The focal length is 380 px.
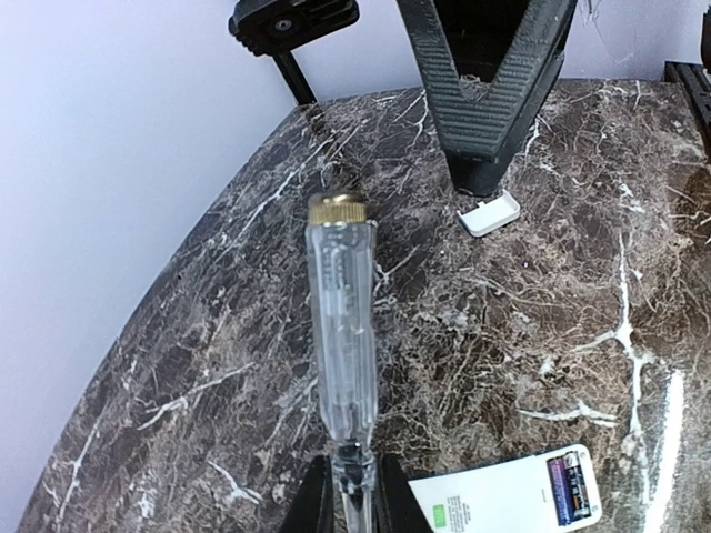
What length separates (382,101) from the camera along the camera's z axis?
1.987 ft

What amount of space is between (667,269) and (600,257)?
6.2 cm

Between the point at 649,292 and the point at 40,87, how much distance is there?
736mm

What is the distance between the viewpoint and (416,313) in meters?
0.321

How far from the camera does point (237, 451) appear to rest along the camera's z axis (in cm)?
30.0

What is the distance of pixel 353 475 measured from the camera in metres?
0.084

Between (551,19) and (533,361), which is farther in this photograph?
(533,361)

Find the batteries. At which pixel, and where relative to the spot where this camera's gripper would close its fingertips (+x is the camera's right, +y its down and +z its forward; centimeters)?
[567,484], offset (13.0, 7.7, 8.5)

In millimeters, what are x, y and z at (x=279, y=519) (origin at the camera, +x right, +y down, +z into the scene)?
(-52, 193, 247)

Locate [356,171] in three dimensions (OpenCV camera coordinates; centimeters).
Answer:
(1.3, -12.8, 49.6)

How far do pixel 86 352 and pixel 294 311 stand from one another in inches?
14.53

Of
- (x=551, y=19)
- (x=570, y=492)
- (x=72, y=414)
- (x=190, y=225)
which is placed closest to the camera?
(x=551, y=19)

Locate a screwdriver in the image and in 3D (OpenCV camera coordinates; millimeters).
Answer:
(340, 333), at (-1, 14, 81)

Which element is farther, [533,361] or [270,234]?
[270,234]

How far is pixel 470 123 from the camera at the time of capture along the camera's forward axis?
8.6 cm

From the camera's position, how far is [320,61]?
73.6 cm

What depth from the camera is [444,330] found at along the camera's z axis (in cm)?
29.9

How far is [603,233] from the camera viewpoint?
0.285m

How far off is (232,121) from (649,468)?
2.525 feet

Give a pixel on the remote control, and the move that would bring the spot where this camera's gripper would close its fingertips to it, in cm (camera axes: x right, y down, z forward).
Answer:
(489, 505), offset (8.4, 8.9, 9.6)
